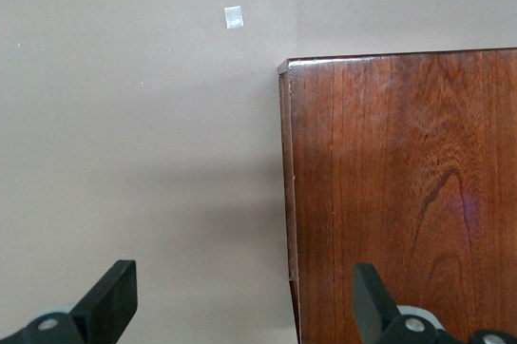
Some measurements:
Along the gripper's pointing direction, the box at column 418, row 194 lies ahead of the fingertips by 7.8 inches.
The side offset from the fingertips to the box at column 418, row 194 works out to 6.2 inches to the right.
